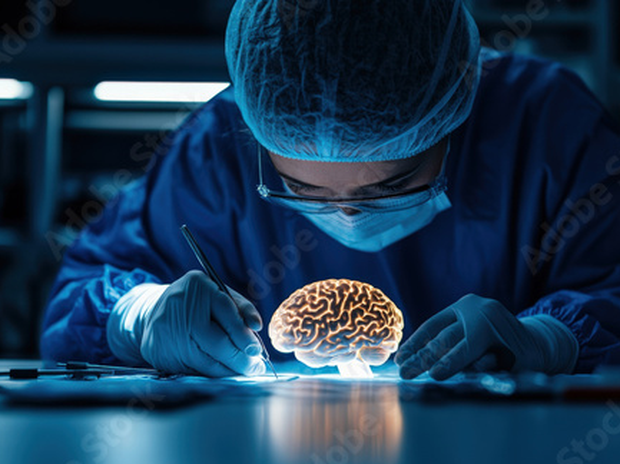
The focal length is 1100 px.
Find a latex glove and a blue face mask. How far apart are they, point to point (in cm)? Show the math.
Latex glove: at (487, 342), depth ≈ 79.4 cm
Blue face mask: at (384, 222), depth ≈ 88.5 cm
Offset in the image plane ≈ 11.2 cm
Depth offset = 88.5 - 79.4 = 9.1 cm
Distance = sqrt(offset in the image plane^2 + depth offset^2) = sqrt(11.2^2 + 9.1^2) = 14.4 cm
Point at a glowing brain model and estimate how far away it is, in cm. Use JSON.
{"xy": [338, 325], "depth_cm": 83.8}
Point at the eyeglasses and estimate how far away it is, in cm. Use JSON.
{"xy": [352, 202], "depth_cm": 83.5}
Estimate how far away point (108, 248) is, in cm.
100.1
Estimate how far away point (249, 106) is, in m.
0.835
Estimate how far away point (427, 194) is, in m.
0.854
